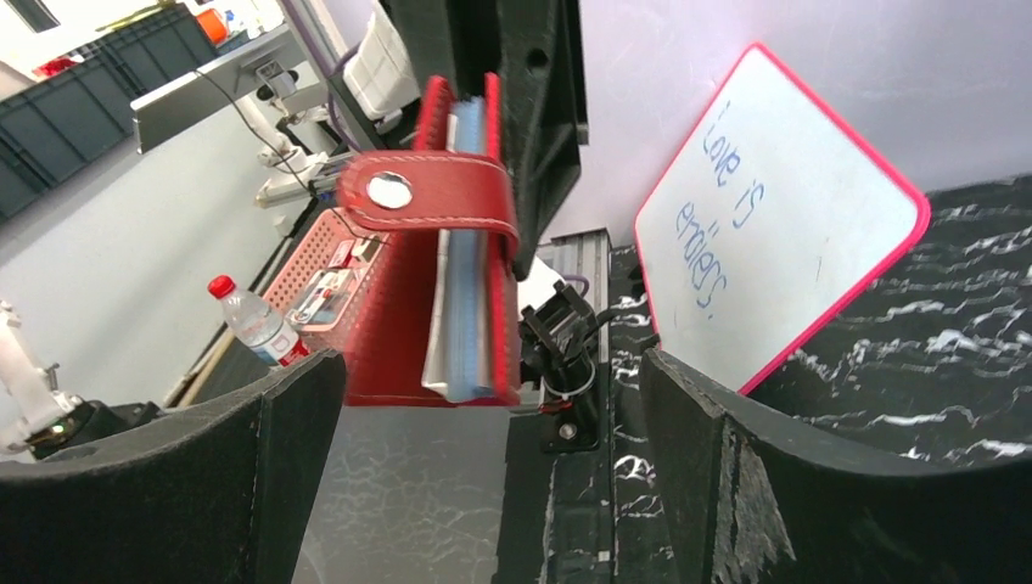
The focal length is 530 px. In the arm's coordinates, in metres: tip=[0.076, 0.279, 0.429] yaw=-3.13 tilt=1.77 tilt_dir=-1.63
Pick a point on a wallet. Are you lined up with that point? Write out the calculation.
Wallet: at (456, 183)
Going straight down, the gripper lands at: (493, 368)
Offset right in the picture ≈ 0.007 m, after correcting for the viewing angle (in raw pixels, the point is left of the landing spot)
Offset up in the picture ≈ 0.018 m
Picture right, in the arm's axes = (cos(yaw), sin(yaw)) = (cos(-3.13), sin(-3.13)) = (-1.000, -0.012)
Picture up, in the arm's axes = (-sin(yaw), cos(yaw)) = (0.012, -1.000)
Move = offset right × picture right + offset up × picture up = 0.007 × (-1.000, -0.012) + 0.018 × (0.012, -1.000) = (-0.007, -0.018) m
New position = tip + move = (0.076, 0.279) + (-0.007, -0.018) = (0.069, 0.261) m
Length of the move = √((-0.007)² + (-0.018)²) = 0.019 m
Lined up (within 0.02 m)? 0.019 < 0.02, so yes
